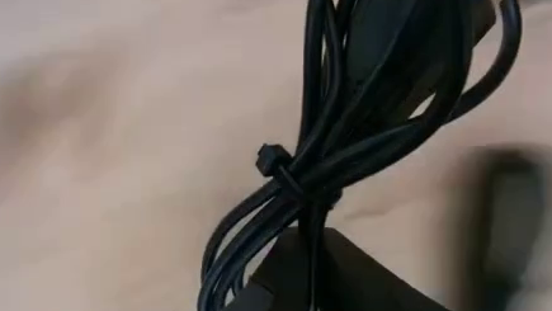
1. Tell me which of point (378, 41) and point (98, 24) sits nearer to the lens.
Options: point (98, 24) | point (378, 41)
point (378, 41)
2. How far apart, point to point, are point (98, 24) and point (378, 41)?
Options: 10.5 cm | 5.4 cm
10.5 cm
3. distance camera point (438, 220)
Options: 16.5 cm | 3.8 cm | 1.8 cm | 8.0 cm
16.5 cm
4. Give me the range from the camera to point (85, 213).
Options: 8.9 cm | 24.2 cm | 14.7 cm
14.7 cm
5. Estimate how far from the lens point (524, 187) is.
Options: 17.1 cm | 2.1 cm | 8.4 cm | 4.2 cm
17.1 cm
6. How far is point (364, 164) from me, looking through this camera?
Options: 9.6 cm | 23.9 cm | 15.2 cm
9.6 cm
7. Less than 18 cm between the lens and point (386, 154)?
Options: Yes | No
Yes
